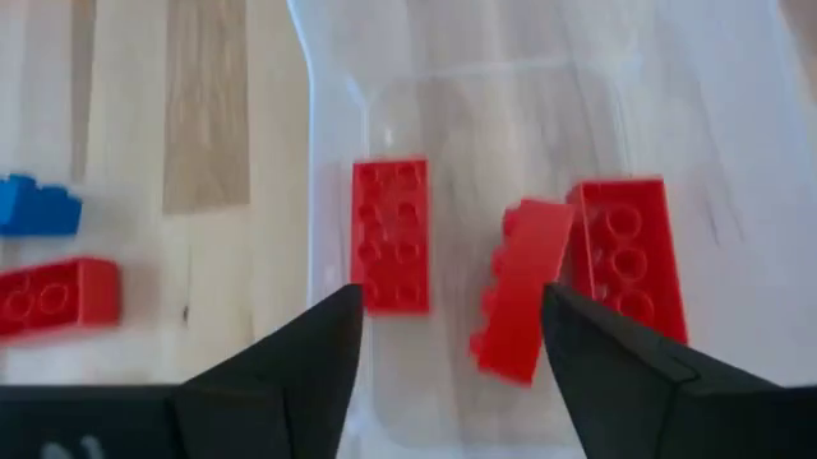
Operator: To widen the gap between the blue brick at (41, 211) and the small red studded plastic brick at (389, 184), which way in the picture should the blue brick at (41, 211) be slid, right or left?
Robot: Left.
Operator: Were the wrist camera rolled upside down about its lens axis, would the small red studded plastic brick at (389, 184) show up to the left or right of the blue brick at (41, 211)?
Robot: Left.
